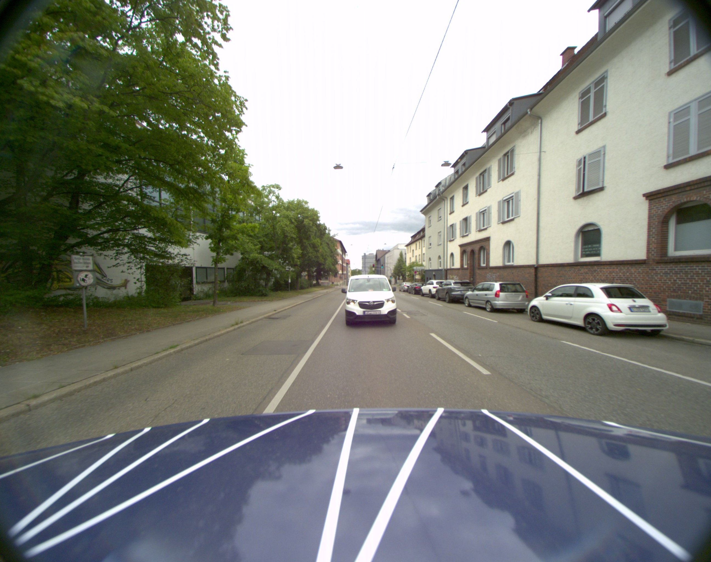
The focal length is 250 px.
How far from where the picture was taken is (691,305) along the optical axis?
309 inches

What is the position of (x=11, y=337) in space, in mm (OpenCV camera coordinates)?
(-8065, 1247, 5828)

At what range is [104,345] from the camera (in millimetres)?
6311

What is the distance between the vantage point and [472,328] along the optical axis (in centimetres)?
836

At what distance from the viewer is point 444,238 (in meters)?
30.3

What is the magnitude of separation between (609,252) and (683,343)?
5.46m

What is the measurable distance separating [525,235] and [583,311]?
996 cm

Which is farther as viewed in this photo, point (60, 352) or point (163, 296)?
point (163, 296)

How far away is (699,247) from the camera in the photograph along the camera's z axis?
790cm

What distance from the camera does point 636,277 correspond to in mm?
9419

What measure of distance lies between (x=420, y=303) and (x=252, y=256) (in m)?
12.3

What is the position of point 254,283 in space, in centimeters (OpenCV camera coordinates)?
(-847, -2, 2076)

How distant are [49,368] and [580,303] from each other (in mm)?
13058

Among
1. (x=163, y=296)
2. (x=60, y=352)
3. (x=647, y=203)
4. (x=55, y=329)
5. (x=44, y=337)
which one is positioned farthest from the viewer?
(x=163, y=296)

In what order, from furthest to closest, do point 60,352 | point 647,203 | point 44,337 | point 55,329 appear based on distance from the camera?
point 647,203
point 55,329
point 44,337
point 60,352

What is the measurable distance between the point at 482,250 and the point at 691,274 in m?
14.0

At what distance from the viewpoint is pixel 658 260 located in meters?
8.67

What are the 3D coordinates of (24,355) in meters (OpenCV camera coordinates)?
(-6.88, 1.48, 5.17)

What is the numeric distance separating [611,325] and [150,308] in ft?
57.1

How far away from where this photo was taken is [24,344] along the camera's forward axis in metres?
5.58

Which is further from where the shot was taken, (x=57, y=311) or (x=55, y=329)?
(x=57, y=311)

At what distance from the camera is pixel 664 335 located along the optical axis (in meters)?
6.52

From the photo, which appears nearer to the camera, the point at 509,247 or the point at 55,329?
the point at 55,329
